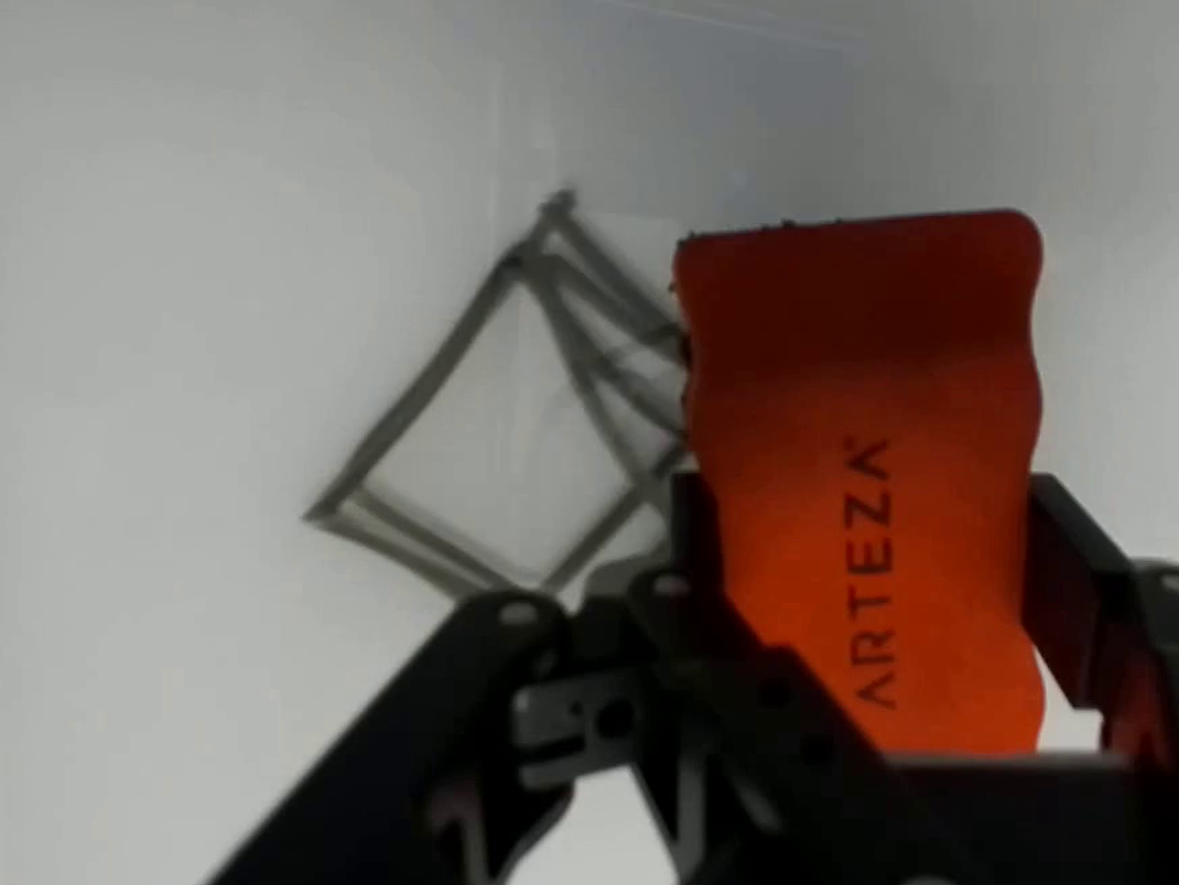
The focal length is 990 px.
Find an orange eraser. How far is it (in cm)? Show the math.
Pixel: (858, 350)
Endpoints: (704, 483), (1026, 482)
Apparent span = √((1026 - 704)² + (483 - 482)²) = 322 px
Real span ≈ 5.1 cm
Depth = focal length · real span / apparent span = 990 · 5.1 / 322 = 15.7 cm
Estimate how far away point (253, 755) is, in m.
0.237
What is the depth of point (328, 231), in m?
0.216
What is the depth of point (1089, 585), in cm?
13.3
